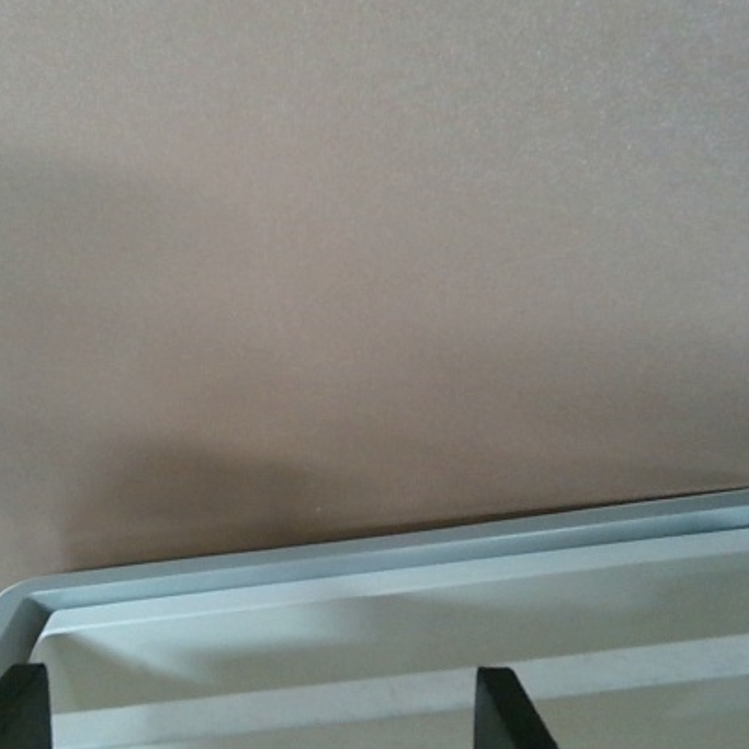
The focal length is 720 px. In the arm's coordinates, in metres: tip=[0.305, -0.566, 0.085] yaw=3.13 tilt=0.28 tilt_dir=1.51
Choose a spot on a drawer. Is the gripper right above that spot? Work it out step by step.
Drawer: pixel (451, 546)
Spot straight below the gripper: (264, 678)
Offset right in the image ≈ 0.057 m
Offset up in the image ≈ -0.006 m, ignoring height (the point only appears above the landing spot because of the viewpoint)
Image right, in the arm's axes = (cos(yaw), sin(yaw)) = (cos(3.13), sin(3.13)) = (-1.000, 0.012)
Image up, in the arm's axes = (-sin(yaw), cos(yaw)) = (-0.012, -1.000)
Move = offset right × image right + offset up × image up = 0.057 × (-1.000, 0.012) + (-0.006) × (-0.012, -1.000) = (-0.057, 0.007) m
Goal = tip + move = (0.305, -0.566) + (-0.057, 0.007) = (0.248, -0.559) m
Distance to move = √((-0.057)² + 0.007²) = 0.057 m
Lined up (within 0.02 m)? 0.057 ≥ 0.02, so no
